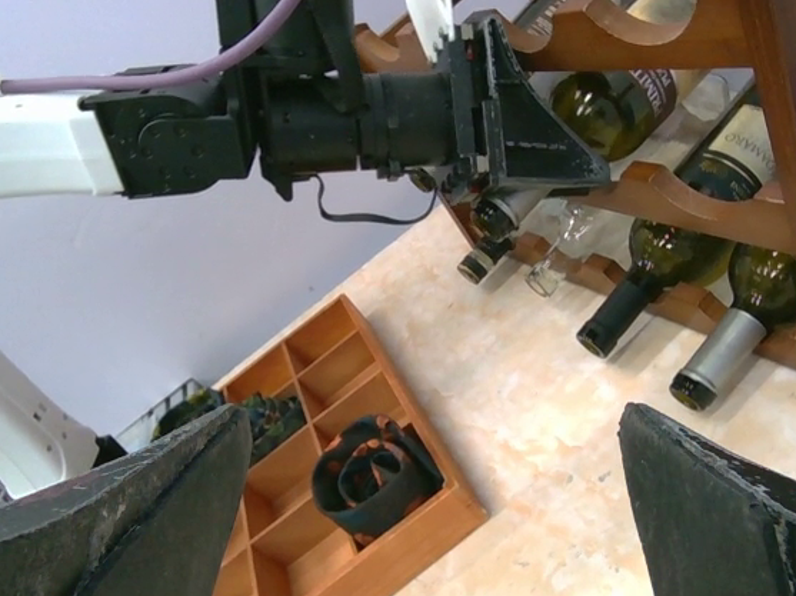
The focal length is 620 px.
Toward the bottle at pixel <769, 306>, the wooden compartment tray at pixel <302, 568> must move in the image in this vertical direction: up.
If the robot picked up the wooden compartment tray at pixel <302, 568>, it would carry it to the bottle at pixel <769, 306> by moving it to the right in the frame.
